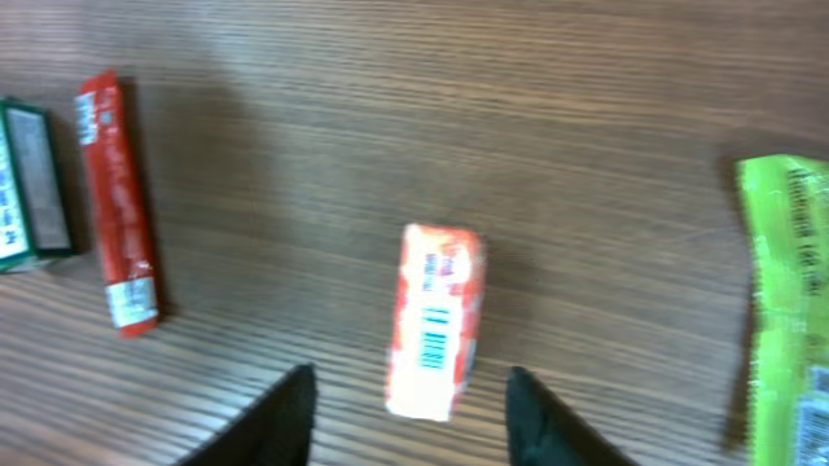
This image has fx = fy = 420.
so where's the orange plastic-wrapped tissue pack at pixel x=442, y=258 relative to the camera? x, y, z please, in millimetres, axes x right, y down, z forward.
(12, 10, 155)
In the camera's frame, with x right, y down, z forward, what is the (x, y, z) position of the red packet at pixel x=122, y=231 in millimetres?
(-163, 0, 236)
